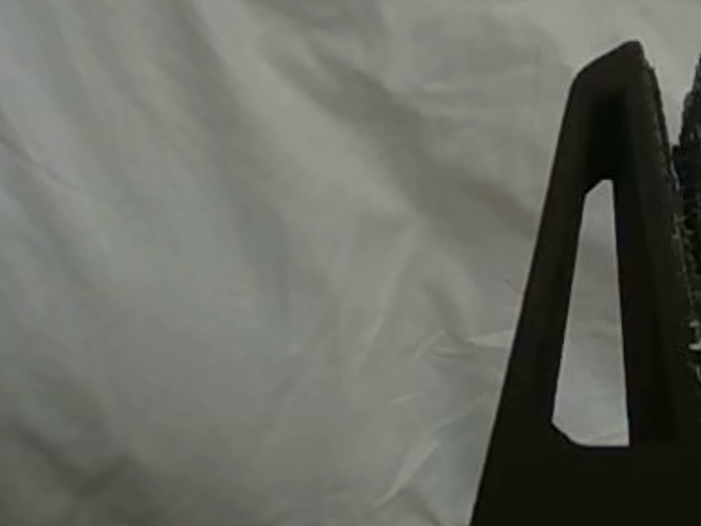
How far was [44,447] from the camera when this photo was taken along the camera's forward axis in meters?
0.490

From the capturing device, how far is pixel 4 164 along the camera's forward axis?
43.9 cm

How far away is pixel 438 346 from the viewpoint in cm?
44.8

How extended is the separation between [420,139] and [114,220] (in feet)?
0.371

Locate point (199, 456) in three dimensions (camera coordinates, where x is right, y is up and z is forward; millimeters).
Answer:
(-54, -71, 467)

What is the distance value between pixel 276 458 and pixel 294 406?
0.081ft

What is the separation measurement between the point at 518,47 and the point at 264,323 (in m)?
0.139

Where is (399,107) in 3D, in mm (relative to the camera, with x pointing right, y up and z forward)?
(17, 54, 400)

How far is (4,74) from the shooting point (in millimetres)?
431

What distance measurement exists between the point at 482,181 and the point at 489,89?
0.034 metres

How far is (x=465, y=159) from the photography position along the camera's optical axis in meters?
0.400

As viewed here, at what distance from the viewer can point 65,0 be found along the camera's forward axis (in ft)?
1.377

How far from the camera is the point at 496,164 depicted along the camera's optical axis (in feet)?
1.299

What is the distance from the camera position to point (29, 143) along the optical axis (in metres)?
0.434

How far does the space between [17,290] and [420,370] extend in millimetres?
147

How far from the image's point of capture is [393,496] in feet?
1.559

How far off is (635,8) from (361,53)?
9.4cm

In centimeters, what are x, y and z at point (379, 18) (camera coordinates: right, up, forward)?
(1.0, 8.2, 39.1)
